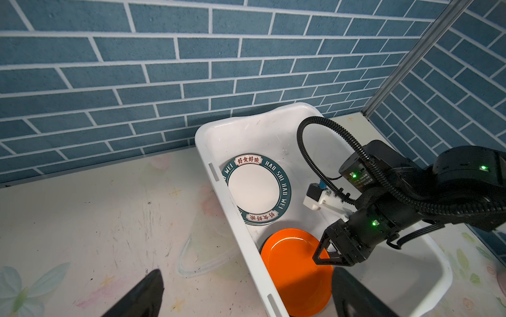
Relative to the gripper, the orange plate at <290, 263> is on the right.
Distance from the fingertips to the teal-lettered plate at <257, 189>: 36 centimeters.
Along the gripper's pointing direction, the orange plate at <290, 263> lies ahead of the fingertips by 20 centimeters.
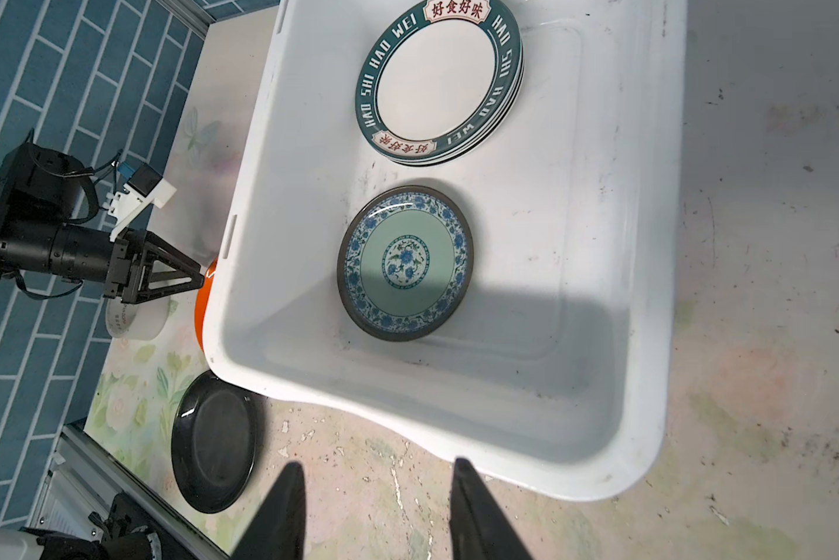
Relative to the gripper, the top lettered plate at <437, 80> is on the right.
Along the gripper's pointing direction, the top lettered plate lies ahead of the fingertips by 40 centimeters.
